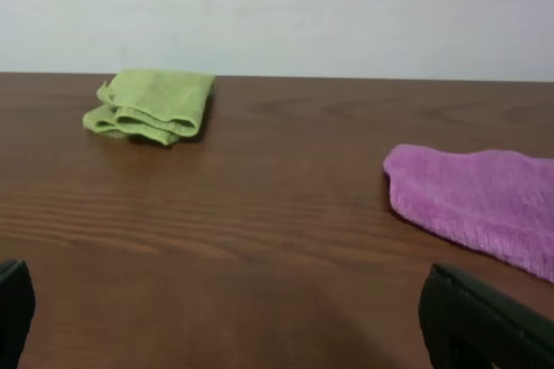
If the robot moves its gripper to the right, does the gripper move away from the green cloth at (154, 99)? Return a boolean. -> true
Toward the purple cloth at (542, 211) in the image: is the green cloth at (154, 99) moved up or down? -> down
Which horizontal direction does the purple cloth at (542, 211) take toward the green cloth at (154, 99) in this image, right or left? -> left
